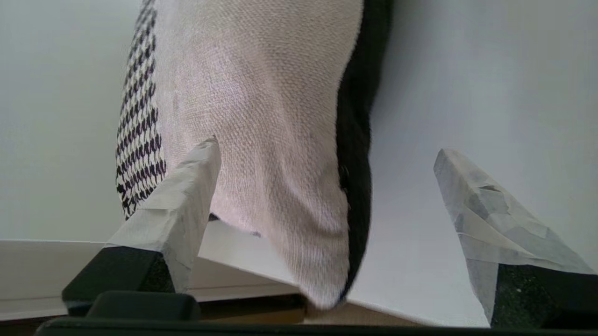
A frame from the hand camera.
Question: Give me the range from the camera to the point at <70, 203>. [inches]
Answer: roughly 19.0 inches

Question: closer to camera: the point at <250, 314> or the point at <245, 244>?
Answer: the point at <245, 244>

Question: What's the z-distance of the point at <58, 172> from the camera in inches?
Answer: roughly 18.6 inches

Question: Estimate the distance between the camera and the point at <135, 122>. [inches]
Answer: roughly 11.9 inches

